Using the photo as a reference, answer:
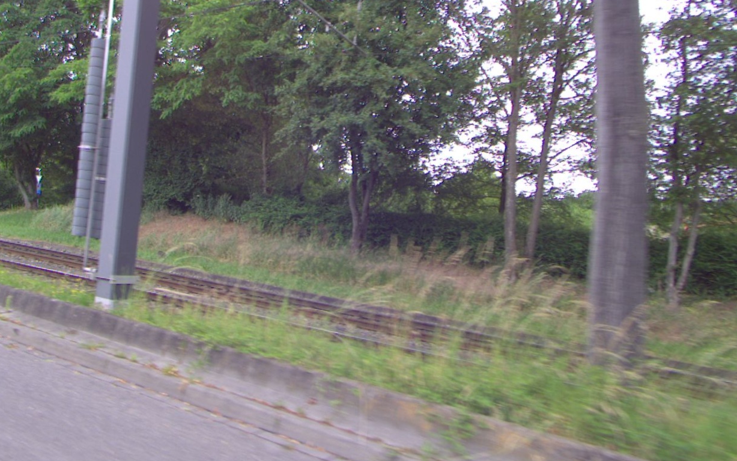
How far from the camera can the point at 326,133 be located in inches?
739

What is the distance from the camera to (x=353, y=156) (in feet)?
62.2

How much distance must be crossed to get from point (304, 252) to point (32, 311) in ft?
38.5

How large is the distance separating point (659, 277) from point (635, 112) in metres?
14.0

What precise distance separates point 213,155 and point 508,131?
11494 millimetres

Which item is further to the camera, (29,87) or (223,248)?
(29,87)

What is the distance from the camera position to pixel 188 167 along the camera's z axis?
24506 millimetres

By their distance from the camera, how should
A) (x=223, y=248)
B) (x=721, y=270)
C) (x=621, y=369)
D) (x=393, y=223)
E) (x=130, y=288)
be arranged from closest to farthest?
1. (x=621, y=369)
2. (x=130, y=288)
3. (x=721, y=270)
4. (x=223, y=248)
5. (x=393, y=223)

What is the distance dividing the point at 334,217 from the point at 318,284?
4900 mm

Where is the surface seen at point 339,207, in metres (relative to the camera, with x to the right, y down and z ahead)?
(-1.12, -0.83, 22.35)

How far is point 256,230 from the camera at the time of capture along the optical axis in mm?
22230

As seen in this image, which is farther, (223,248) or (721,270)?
(223,248)

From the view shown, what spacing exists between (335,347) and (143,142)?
4.36 m

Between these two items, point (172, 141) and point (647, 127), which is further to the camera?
point (172, 141)

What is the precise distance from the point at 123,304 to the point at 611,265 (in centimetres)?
544

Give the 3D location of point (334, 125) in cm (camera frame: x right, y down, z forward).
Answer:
(-98, -281, 1662)

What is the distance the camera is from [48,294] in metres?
7.96

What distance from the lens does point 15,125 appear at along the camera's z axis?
27.7m

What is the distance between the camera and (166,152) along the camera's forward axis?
80.8 feet

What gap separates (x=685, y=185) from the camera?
54.2ft

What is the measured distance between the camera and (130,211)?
7.57 m

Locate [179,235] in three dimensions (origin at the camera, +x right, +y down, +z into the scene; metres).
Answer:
(-6.52, 0.16, 19.95)

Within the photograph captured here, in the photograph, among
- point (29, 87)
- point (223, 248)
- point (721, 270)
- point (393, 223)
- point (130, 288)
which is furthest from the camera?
point (29, 87)
